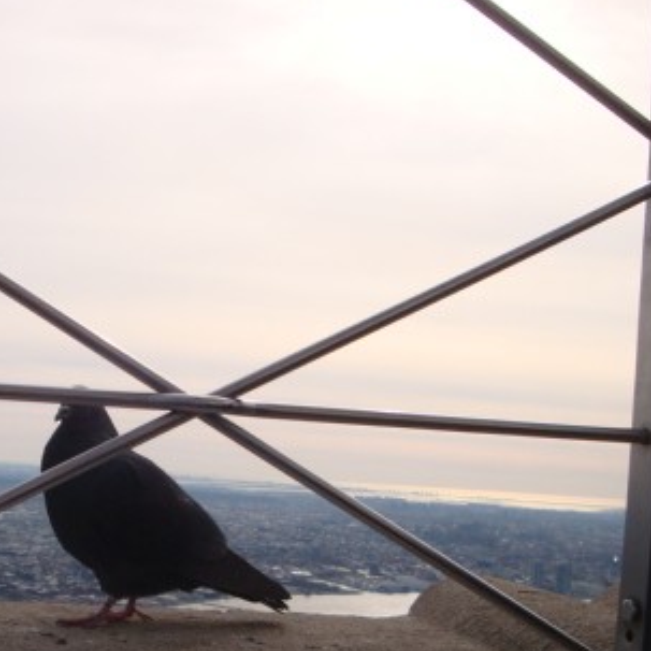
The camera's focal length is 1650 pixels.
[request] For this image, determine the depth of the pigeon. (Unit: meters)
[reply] Its depth is about 1.7m.
